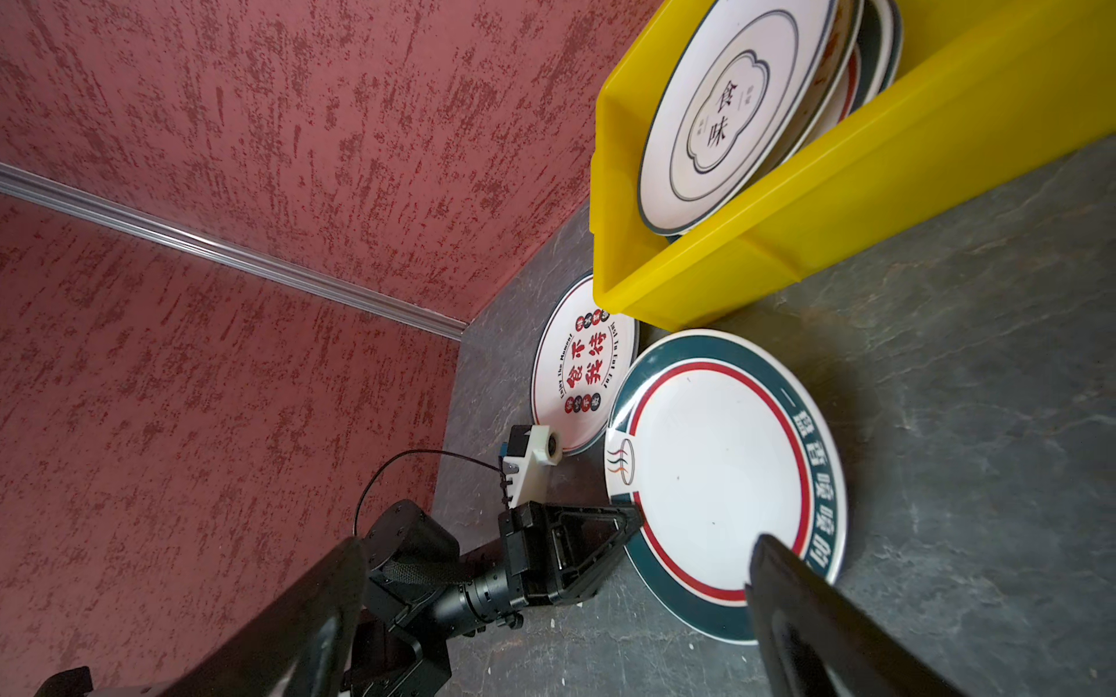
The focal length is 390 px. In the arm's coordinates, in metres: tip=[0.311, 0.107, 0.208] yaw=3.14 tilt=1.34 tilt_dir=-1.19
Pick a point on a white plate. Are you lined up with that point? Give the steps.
White plate: pixel (718, 444)
Where the gripper would land if lowered vertically: (909, 601)
Error right in the image ≈ -0.067 m
Error up in the image ≈ 0.094 m
Image right, in the arm's axes = (cos(yaw), sin(yaw)) = (cos(3.14), sin(3.14)) = (-1.000, 0.002)
Image up, in the arm's axes = (-sin(yaw), cos(yaw)) = (-0.002, -1.000)
Move = error right × image right + error up × image up = -0.067 × (-1.000, 0.002) + 0.094 × (-0.002, -1.000) = (0.067, -0.094) m
Target = tip + move = (0.311, 0.107) + (0.067, -0.094) = (0.378, 0.013) m
Length of the move = √(0.067² + (-0.094)²) = 0.115 m
Lined up (within 0.02 m)? 0.115 ≥ 0.02, so no
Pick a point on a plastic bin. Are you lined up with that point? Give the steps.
Plastic bin: pixel (1001, 95)
Where the gripper would land if lowered vertically: (909, 601)
Error right in the image ≈ 0.126 m
Error up in the image ≈ 0.134 m
Image right, in the arm's axes = (cos(yaw), sin(yaw)) = (cos(3.14), sin(3.14)) = (-1.000, 0.002)
Image up, in the arm's axes = (-sin(yaw), cos(yaw)) = (-0.002, -1.000)
Move = error right × image right + error up × image up = 0.126 × (-1.000, 0.002) + 0.134 × (-0.002, -1.000) = (-0.126, -0.134) m
Target = tip + move = (0.311, 0.107) + (-0.126, -0.134) = (0.185, -0.027) m
Length of the move = √((-0.126)² + (-0.134)²) = 0.184 m
Lined up (within 0.02 m)? 0.184 ≥ 0.02, so no
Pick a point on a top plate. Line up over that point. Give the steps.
Top plate: pixel (750, 61)
Where the gripper would land if lowered vertically: (909, 601)
Error right in the image ≈ 0.078 m (measured parallel to the ground, though from here the point appears left of the landing spot)
Error up in the image ≈ 0.275 m
Image right, in the arm's axes = (cos(yaw), sin(yaw)) = (cos(3.14), sin(3.14)) = (-1.000, 0.002)
Image up, in the arm's axes = (-sin(yaw), cos(yaw)) = (-0.002, -1.000)
Move = error right × image right + error up × image up = 0.078 × (-1.000, 0.002) + 0.275 × (-0.002, -1.000) = (-0.079, -0.275) m
Target = tip + move = (0.311, 0.107) + (-0.079, -0.275) = (0.232, -0.168) m
Length of the move = √((-0.079)² + (-0.275)²) = 0.286 m
Lined up before the move (within 0.02 m)? 0.286 ≥ 0.02, so no
